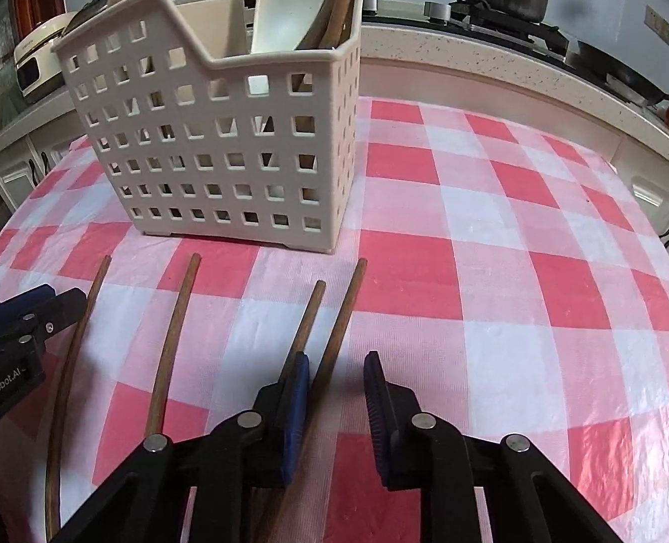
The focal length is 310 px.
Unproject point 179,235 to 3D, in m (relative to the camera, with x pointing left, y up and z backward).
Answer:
(0.101, 0.024, -0.184)

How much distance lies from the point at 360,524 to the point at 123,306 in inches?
6.51

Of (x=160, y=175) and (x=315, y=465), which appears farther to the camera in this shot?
(x=160, y=175)

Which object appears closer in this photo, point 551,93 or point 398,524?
point 398,524

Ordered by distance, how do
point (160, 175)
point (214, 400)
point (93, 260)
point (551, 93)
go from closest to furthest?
point (214, 400) < point (160, 175) < point (93, 260) < point (551, 93)

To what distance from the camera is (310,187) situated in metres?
0.135

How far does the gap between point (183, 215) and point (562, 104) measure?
0.438 metres

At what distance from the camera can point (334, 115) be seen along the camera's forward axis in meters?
0.106

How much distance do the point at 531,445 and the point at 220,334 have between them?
0.135 meters

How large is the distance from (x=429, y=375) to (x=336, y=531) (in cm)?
7.8

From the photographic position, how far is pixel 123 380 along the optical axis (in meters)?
0.122

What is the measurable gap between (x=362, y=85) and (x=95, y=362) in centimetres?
37.5

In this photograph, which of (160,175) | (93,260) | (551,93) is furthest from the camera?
(551,93)

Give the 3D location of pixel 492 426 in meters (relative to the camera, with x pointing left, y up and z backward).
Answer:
(-0.069, -0.067, -0.109)

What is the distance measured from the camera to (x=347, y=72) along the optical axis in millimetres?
116

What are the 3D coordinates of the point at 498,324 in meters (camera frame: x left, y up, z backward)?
(-0.084, -0.026, -0.142)

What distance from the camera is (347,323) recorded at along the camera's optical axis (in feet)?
0.470

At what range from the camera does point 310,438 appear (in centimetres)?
11.0

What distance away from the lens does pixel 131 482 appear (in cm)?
4.9

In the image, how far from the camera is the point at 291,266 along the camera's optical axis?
166 millimetres

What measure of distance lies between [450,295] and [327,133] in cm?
10.0

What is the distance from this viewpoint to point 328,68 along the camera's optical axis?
9.0cm

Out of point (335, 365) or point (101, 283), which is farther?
point (101, 283)
